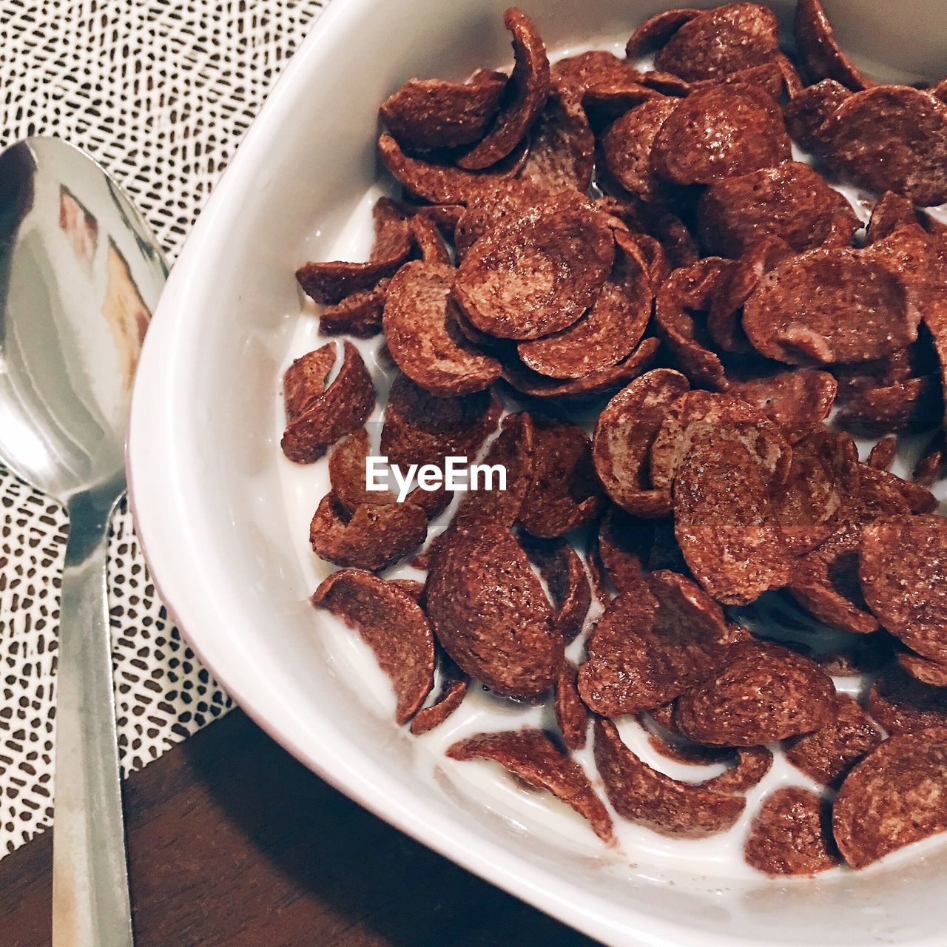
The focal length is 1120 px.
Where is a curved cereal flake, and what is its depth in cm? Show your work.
Location: (493, 611)
Edges: (452, 527), (535, 696)
Apparent span = √((535 − 452)² + (696 − 527)²) = 188 px
Actual span ≈ 2.8 cm
Distance from the camera = focal length × actual span / apparent span = 1120 × 2.8 / 188 = 16.7 cm
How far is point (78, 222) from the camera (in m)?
0.19
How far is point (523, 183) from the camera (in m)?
0.18
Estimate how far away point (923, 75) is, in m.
0.20
